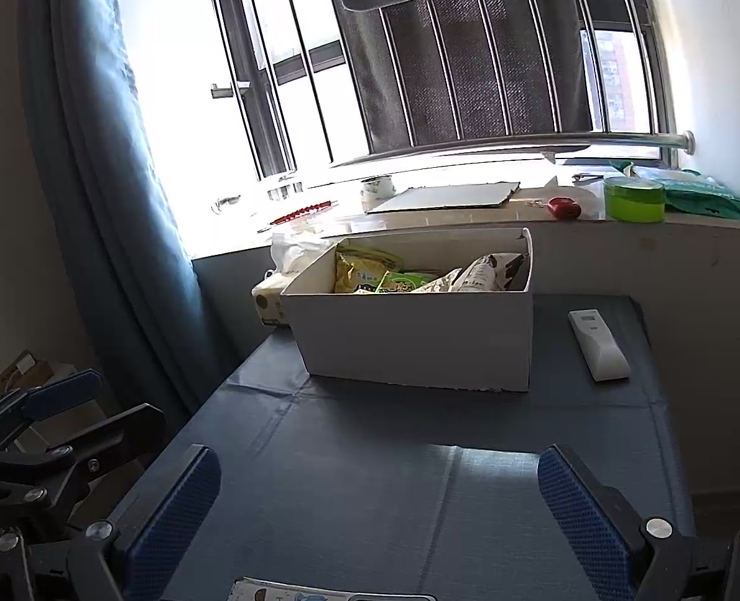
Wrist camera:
**Question:** what is distance of the green tub at [632, 197] to the camera
**Answer:** 427 millimeters

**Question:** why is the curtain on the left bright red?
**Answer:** It isn't red, the curtain on the left is blue.

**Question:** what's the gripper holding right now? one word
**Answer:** Nothing

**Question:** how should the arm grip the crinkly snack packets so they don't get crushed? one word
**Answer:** Gently

